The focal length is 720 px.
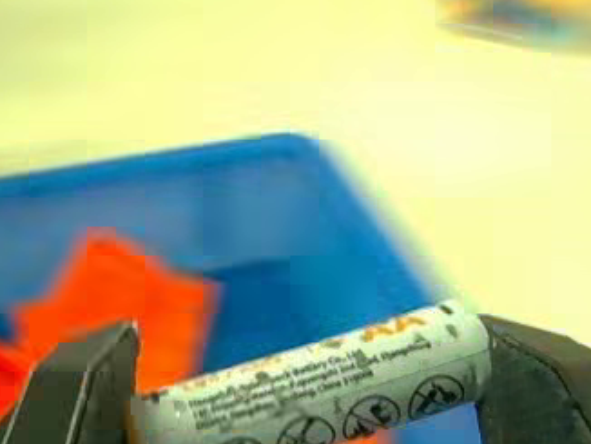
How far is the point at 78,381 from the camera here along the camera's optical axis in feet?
0.249

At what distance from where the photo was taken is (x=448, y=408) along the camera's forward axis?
0.318 feet

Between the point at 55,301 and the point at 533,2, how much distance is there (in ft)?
1.271

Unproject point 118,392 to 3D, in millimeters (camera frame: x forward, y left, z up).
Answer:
(88, 22, -22)

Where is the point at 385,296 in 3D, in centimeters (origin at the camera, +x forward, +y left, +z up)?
(23.4, -2.8, -2.4)

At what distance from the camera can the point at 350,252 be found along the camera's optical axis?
0.257m

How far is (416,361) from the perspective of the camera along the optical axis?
0.309 feet

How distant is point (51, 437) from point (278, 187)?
8.68 inches

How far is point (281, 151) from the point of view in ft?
0.912

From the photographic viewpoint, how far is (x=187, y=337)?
0.253 metres

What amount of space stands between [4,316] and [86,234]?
0.045m

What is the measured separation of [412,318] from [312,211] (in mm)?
186

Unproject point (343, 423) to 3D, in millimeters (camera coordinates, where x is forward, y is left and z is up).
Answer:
(92, -6, -26)

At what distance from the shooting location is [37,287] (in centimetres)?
26.2

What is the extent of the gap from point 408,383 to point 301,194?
19.6 cm

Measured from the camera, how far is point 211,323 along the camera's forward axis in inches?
10.49

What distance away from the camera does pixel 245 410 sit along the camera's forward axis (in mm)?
89
